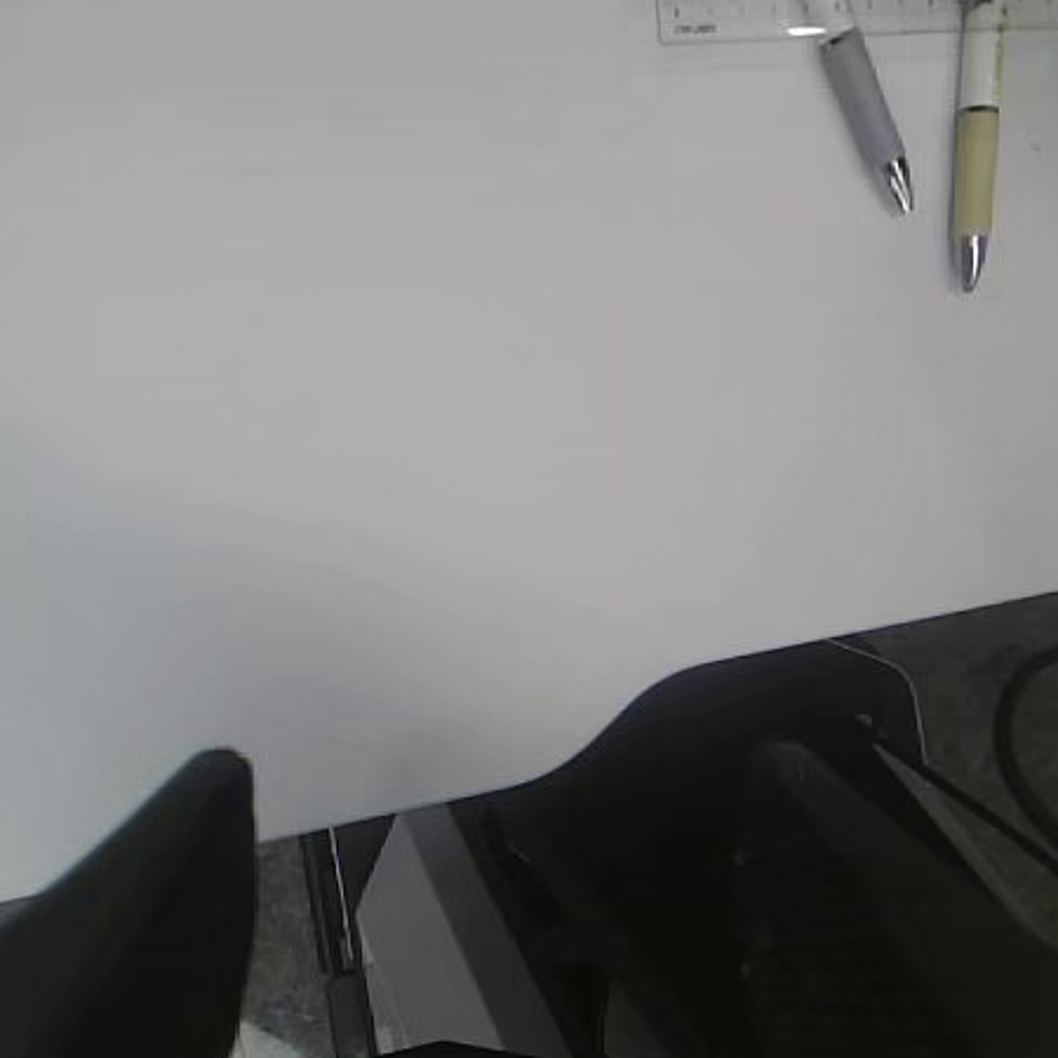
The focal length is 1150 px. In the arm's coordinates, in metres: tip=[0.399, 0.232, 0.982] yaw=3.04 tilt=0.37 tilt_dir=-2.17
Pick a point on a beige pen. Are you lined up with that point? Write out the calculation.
Beige pen: at (976, 151)
Spot straight below the gripper: (354, 605)
Gap right in the image ≈ 0.188 m
Gap up in the image ≈ 0.136 m
Image right, in the arm's axes = (cos(yaw), sin(yaw)) = (cos(3.04), sin(3.04)) = (-0.995, 0.101)
Image up, in the arm's axes = (-sin(yaw), cos(yaw)) = (-0.101, -0.995)
Move = gap right · image right + gap up · image up = 0.188 · (-0.995, 0.101) + 0.136 · (-0.101, -0.995) = (-0.201, -0.116) m
Target = tip + move = (0.399, 0.232) + (-0.201, -0.116) = (0.198, 0.116) m
Length of the move = √((-0.201)² + (-0.116)²) = 0.232 m
Lined up (within 0.02 m)? 0.232 ≥ 0.02, so no
